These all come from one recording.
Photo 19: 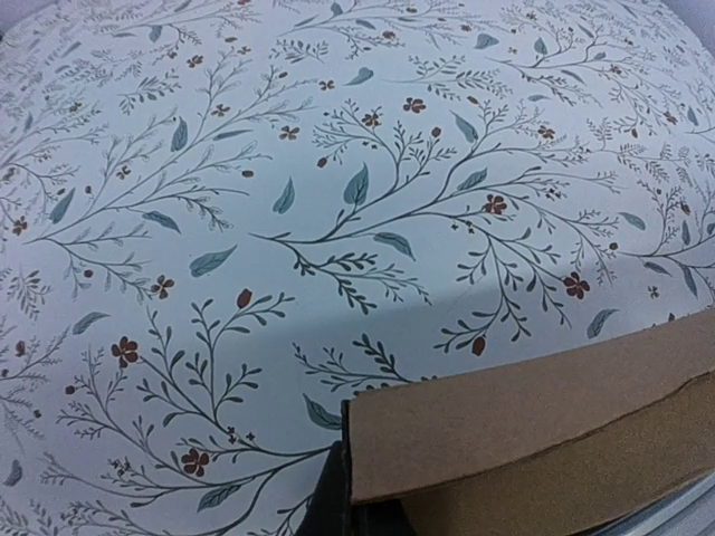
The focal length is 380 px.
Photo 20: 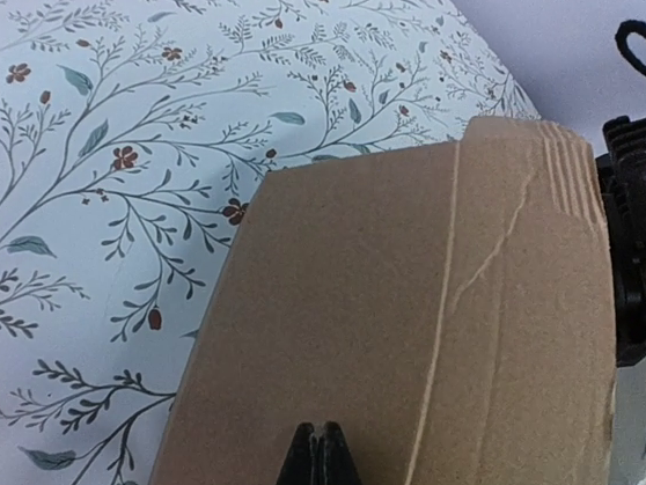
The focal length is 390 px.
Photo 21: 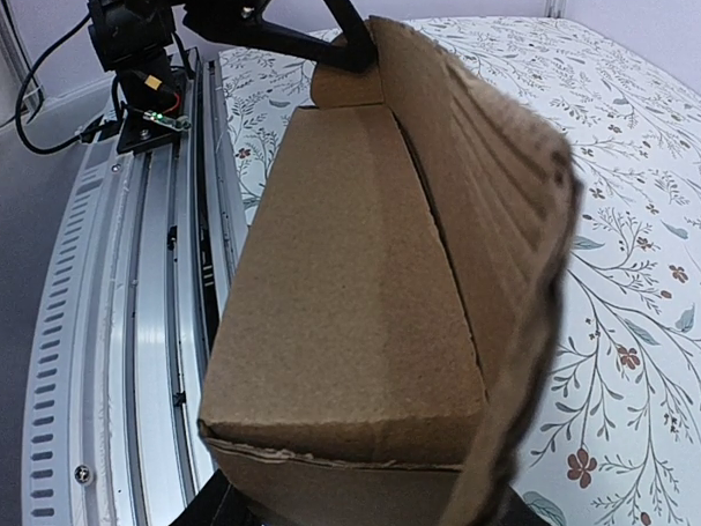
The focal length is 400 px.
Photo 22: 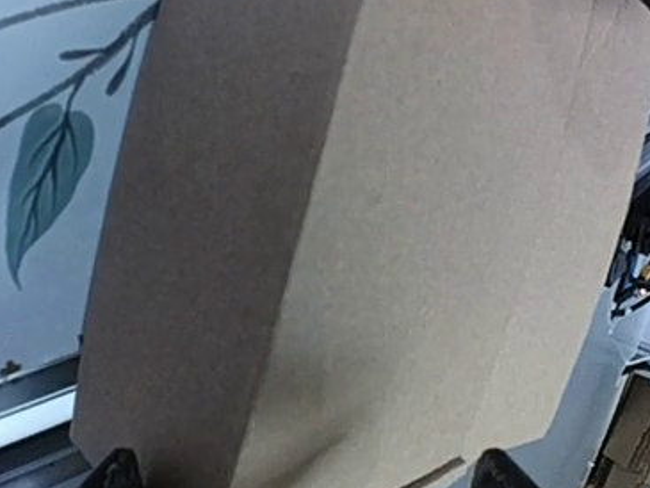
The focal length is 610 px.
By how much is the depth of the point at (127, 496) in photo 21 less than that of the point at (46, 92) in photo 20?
35 mm
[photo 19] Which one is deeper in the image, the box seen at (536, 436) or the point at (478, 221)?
the point at (478, 221)
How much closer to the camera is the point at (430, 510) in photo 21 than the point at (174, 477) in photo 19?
102 mm
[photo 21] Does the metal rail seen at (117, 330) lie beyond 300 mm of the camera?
nope
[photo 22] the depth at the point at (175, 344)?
about 98 mm
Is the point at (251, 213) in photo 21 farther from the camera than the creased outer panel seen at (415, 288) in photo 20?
yep
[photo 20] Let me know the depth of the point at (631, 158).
about 115 mm
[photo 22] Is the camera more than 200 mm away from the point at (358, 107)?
nope
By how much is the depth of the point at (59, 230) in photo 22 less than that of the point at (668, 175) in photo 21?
181 mm
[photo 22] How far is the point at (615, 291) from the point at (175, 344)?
about 461 mm
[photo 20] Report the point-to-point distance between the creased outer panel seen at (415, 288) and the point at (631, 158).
about 100 mm
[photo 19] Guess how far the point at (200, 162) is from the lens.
about 244 mm
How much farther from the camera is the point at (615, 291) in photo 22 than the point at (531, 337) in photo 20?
380 mm
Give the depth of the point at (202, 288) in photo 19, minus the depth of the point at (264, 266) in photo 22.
123 mm
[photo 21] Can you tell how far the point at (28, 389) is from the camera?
about 184 mm
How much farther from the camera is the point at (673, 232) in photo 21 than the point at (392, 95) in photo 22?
152 mm
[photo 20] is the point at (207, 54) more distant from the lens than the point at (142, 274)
yep
